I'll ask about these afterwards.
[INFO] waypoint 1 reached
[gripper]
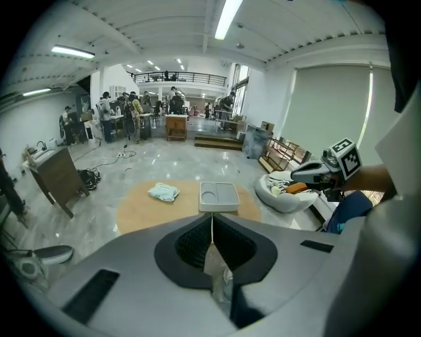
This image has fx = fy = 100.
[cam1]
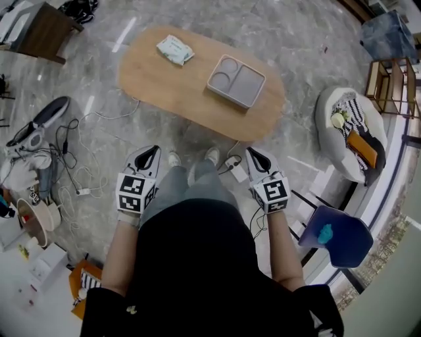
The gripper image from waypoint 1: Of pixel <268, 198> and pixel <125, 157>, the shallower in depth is pixel <268, 198>.
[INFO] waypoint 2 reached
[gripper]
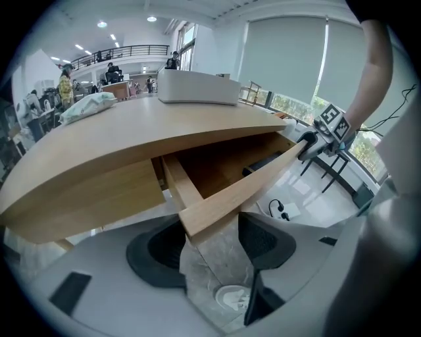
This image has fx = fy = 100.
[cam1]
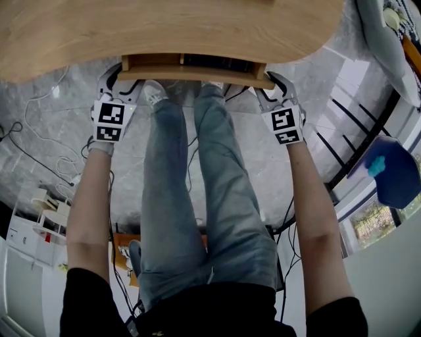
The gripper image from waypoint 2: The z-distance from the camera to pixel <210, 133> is 0.10 metres.
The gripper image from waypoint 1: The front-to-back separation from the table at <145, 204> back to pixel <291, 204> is 0.42 metres.
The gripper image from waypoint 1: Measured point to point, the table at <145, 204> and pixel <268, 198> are 1.40 metres apart.
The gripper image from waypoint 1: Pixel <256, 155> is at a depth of 2.58 metres.
